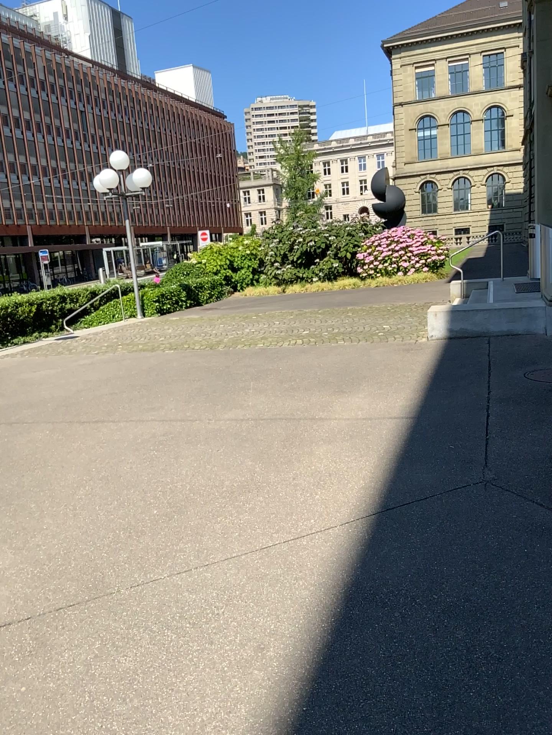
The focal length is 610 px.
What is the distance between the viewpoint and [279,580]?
2836 millimetres

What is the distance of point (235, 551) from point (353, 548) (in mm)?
597

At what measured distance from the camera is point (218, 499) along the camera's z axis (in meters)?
3.80

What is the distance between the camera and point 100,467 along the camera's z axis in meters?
4.57

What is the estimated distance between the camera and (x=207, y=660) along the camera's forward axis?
234cm

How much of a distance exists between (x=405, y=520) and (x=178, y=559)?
121 cm

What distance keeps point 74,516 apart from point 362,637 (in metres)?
2.04

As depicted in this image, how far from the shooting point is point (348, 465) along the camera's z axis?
4184mm

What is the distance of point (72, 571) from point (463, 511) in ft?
6.76

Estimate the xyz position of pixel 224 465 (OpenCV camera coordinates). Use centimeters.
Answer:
(-36, 76, 441)

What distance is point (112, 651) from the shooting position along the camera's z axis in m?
2.43

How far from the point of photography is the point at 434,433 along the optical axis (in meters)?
4.63

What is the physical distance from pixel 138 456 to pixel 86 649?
2361 mm

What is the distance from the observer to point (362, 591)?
106 inches

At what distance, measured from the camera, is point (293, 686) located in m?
2.16

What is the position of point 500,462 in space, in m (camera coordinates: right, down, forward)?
(1.45, 0.66, 3.95)

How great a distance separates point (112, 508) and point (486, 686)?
2.43 metres

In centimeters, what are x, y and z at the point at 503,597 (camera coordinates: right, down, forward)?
(94, 98, 253)
